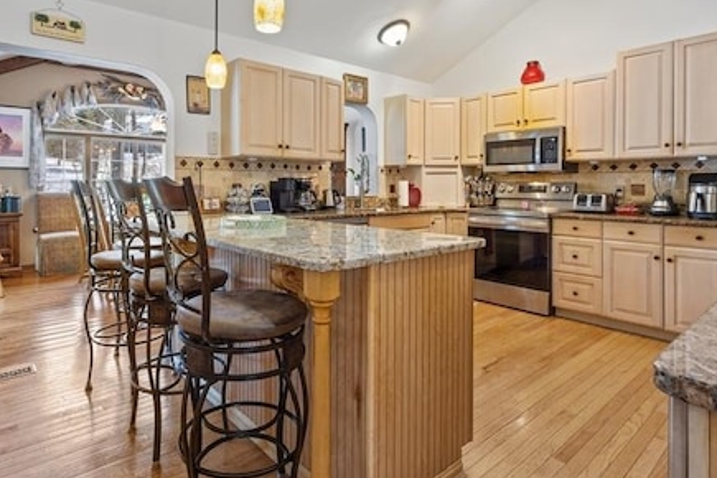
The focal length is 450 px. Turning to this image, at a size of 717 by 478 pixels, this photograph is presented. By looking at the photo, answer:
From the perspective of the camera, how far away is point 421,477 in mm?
1649

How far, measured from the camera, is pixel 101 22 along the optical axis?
295 centimetres

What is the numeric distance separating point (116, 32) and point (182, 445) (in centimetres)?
299

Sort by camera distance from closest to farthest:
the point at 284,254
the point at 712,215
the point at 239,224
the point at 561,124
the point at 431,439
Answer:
the point at 284,254 → the point at 431,439 → the point at 239,224 → the point at 712,215 → the point at 561,124

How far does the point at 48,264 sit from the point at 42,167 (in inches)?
54.7

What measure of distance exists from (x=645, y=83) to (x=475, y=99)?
4.89 ft

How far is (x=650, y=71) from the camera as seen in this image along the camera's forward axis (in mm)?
3756

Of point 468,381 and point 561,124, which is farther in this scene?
point 561,124

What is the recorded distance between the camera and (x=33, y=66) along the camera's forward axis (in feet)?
18.0

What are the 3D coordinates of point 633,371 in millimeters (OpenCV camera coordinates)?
(1621, 784, 2990)

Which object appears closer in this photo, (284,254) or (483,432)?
(284,254)

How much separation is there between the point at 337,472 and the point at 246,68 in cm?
306

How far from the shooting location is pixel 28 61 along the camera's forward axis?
530 cm

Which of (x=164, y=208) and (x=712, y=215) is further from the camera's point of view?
(x=712, y=215)

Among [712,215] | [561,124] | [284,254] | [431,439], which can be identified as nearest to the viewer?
[284,254]

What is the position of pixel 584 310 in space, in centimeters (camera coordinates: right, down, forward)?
(180, 57, 397)

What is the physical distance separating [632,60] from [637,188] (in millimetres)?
1105

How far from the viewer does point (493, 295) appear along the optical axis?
4.45 m

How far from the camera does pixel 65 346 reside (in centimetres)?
296

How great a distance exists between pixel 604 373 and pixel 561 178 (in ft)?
7.43

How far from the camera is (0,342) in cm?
298

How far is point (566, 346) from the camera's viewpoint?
340 cm

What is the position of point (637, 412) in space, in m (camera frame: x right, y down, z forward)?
(1.33, 0.84, 2.45)
